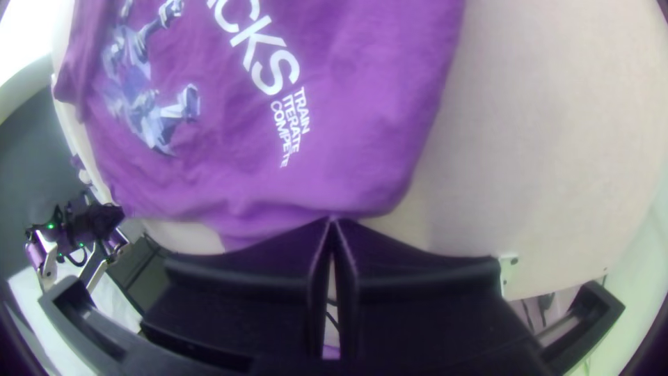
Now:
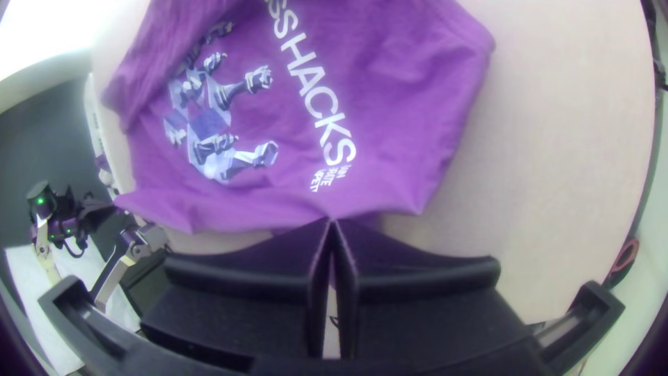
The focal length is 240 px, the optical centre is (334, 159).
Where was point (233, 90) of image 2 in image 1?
[147, 32]
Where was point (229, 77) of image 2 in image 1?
[142, 18]
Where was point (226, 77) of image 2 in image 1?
[139, 20]
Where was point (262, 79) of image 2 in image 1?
[174, 7]
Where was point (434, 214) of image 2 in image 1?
[432, 157]
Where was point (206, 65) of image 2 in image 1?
[123, 15]
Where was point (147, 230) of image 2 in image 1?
[123, 222]
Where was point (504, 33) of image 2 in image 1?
out of view
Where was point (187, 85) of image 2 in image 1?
[115, 47]
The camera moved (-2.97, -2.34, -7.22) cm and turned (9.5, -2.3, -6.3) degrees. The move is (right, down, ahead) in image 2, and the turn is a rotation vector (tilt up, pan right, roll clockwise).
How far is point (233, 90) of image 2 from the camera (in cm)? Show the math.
Same point in image 1: (147, 32)
Lens distortion: too large to triangulate
Depth by eye: about 21.8 cm
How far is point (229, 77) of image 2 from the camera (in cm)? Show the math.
Same point in image 1: (142, 18)
Lens distortion: too large to triangulate
Depth by eye: about 21.4 cm
